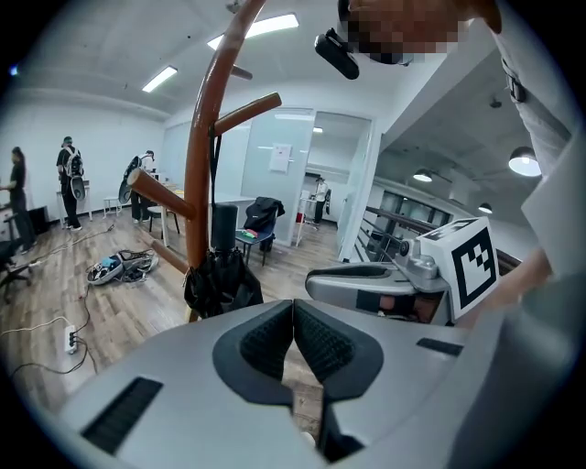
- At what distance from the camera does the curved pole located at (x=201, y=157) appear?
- 0.5 feet
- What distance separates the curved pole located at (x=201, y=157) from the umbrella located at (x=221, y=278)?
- 0.6 feet
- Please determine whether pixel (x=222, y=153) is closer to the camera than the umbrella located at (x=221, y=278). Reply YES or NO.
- NO
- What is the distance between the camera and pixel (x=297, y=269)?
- 6.3 feet
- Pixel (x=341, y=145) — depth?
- 12.8 feet
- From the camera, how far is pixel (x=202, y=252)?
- 0.6 feet
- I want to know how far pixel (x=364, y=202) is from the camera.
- 6.8 feet
